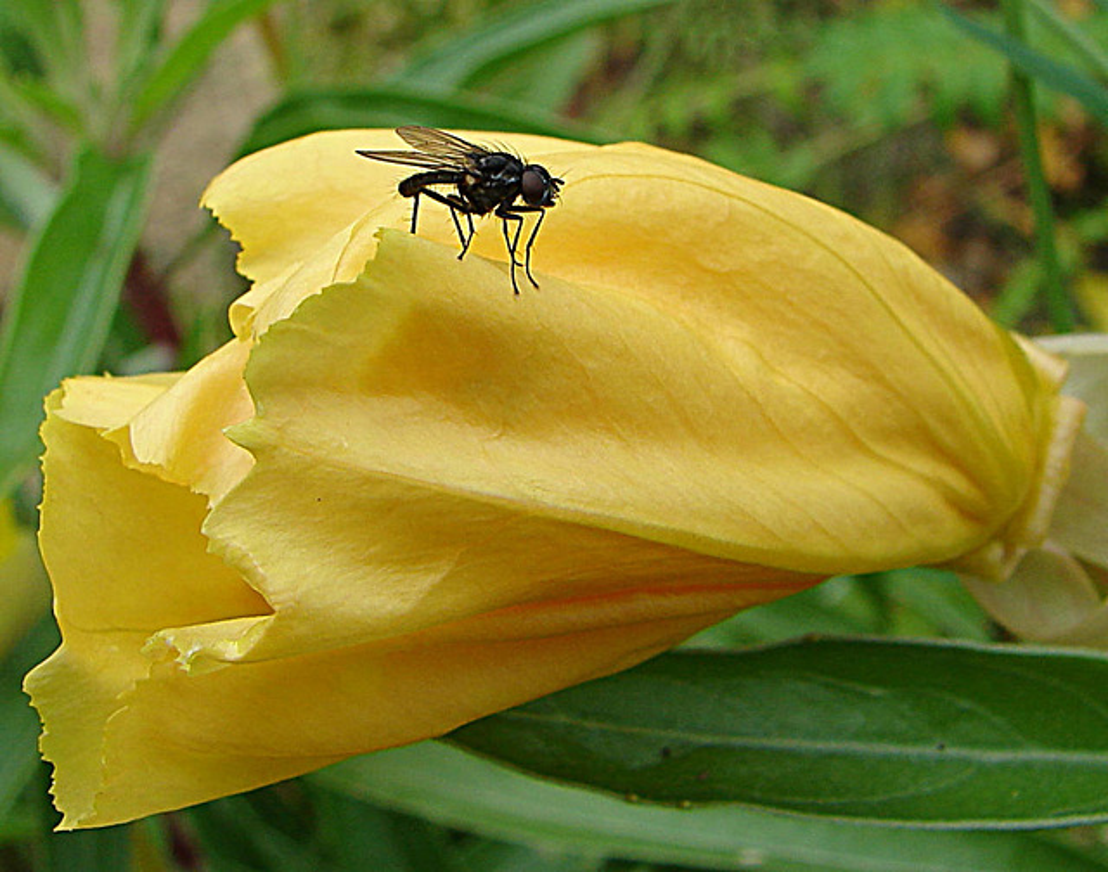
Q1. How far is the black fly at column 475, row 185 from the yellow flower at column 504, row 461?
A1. 0.013 meters

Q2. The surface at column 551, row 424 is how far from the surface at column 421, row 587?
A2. 0.009 meters

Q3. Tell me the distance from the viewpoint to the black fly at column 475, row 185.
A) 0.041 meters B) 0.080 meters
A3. B)

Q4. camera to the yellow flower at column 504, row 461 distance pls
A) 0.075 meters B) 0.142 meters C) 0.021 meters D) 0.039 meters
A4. A)

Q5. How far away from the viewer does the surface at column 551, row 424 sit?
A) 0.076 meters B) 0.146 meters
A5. A)

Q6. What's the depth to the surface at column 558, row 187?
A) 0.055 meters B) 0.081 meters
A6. B)

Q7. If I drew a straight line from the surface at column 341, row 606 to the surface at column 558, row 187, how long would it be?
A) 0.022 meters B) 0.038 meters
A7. A)

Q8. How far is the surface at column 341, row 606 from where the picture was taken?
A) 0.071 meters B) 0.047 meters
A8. A)

